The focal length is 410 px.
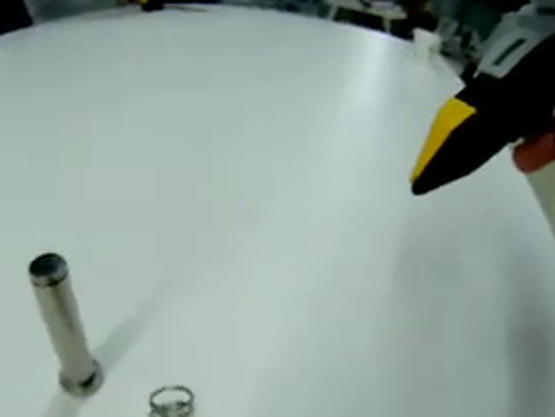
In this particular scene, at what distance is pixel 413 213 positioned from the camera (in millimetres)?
272

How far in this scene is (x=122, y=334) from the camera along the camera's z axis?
0.149 meters

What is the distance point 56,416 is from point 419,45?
3.486ft

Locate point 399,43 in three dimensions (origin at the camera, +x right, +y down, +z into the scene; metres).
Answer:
(0.411, -0.532, 1.201)

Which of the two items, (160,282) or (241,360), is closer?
(241,360)

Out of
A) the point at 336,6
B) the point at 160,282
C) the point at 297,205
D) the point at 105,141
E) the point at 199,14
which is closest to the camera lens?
the point at 160,282

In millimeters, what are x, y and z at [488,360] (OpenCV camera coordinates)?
(109, 65, 174)

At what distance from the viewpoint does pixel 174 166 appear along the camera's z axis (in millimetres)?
271

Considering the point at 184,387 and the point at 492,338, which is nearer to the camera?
the point at 184,387

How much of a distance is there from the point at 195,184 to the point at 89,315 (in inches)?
4.78

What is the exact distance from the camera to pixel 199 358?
0.484 feet

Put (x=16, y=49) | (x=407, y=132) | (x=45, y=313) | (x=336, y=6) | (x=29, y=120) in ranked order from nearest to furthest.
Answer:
(x=45, y=313) < (x=29, y=120) < (x=407, y=132) < (x=16, y=49) < (x=336, y=6)

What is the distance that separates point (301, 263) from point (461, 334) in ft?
0.297

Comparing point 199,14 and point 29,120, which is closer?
point 29,120

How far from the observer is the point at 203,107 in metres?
0.381

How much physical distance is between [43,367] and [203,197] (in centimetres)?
14.0

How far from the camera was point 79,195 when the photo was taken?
0.229 m

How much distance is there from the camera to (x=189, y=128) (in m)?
0.333

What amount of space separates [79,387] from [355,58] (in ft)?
2.499

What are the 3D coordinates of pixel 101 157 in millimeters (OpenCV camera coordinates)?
(-123, -40, 273)

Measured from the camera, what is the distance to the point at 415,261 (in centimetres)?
22.7

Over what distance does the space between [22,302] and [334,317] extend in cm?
14.2

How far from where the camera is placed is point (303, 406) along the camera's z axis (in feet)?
0.453
